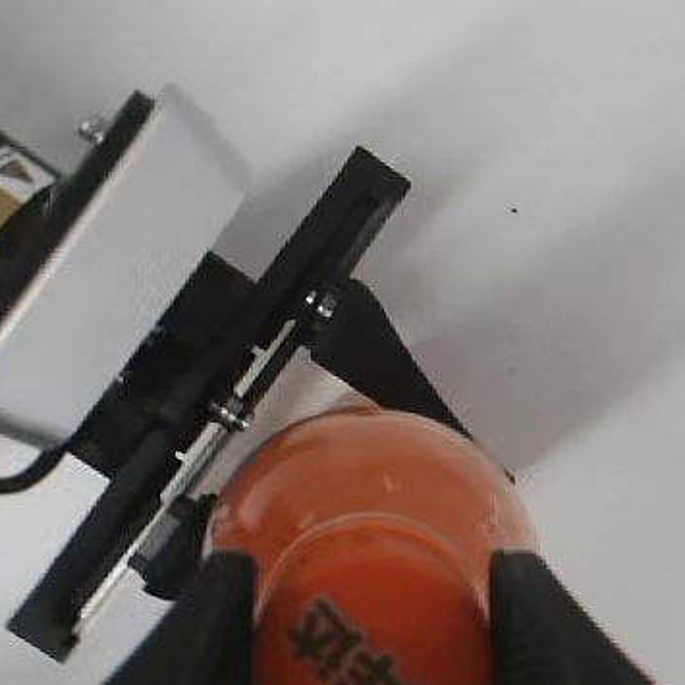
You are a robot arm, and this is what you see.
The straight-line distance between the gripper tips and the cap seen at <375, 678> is 1.4 centimetres.
